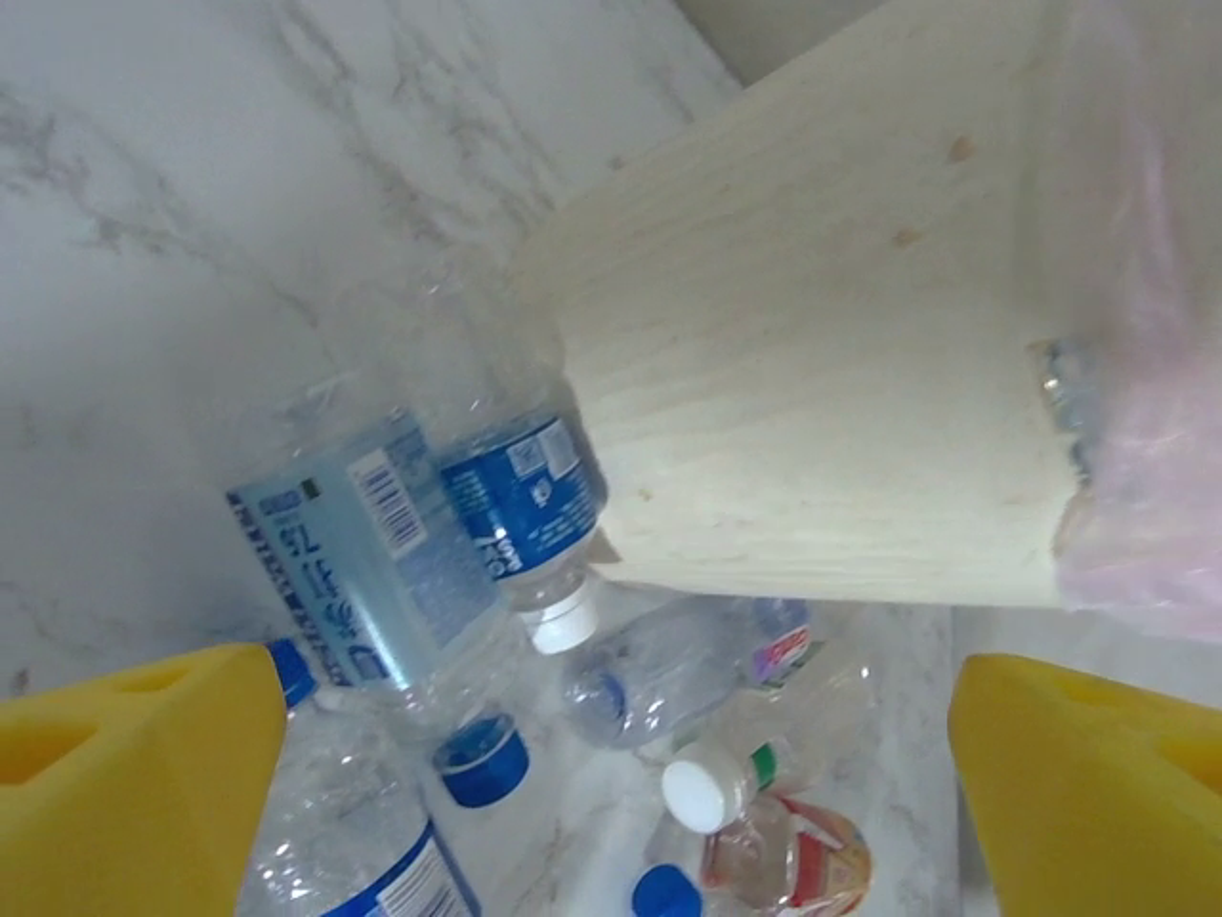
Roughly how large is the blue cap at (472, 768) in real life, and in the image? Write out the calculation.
Actual span ~ 3.1 cm
Endpoints: (444, 785), (520, 740)
Apparent span = sqrt((520 - 444)**2 + (785 - 740)**2) = 88 px
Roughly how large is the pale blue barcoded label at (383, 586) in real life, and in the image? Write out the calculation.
Actual span ~ 7.8 cm
Endpoints: (316, 451), (427, 673)
Apparent span = sqrt((427 - 316)**2 + (673 - 451)**2) = 248 px
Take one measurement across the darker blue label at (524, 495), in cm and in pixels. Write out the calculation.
Actual span ~ 4.5 cm
Endpoints: (501, 445), (553, 556)
Apparent span = sqrt((553 - 501)**2 + (556 - 445)**2) = 123 px
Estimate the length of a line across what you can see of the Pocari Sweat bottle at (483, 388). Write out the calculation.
Actual span ~ 16.7 cm
Endpoints: (421, 264), (595, 609)
Apparent span = sqrt((595 - 421)**2 + (609 - 264)**2) = 386 px
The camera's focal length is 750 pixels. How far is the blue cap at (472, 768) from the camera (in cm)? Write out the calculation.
Distance = focal length * actual span / apparent span = 750 * 3.1 / 88 = 26.4 cm
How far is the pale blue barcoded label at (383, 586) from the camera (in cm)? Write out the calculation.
Distance = focal length * actual span / apparent span = 750 * 7.8 / 248 = 23.6 cm
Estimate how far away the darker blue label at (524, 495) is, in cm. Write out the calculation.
Distance = focal length * actual span / apparent span = 750 * 4.5 / 123 = 27.4 cm
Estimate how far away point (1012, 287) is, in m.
0.186
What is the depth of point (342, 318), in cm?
29.4
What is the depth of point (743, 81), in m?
0.584
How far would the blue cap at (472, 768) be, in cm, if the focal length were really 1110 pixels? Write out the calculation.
Distance = focal length * actual span / apparent span = 1110 * 3.1 / 88 = 39.1 cm
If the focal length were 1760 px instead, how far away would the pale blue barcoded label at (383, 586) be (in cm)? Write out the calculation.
Distance = focal length * actual span / apparent span = 1760 * 7.8 / 248 = 55.4 cm
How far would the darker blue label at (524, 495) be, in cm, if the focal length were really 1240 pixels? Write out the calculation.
Distance = focal length * actual span / apparent span = 1240 * 4.5 / 123 = 45.4 cm
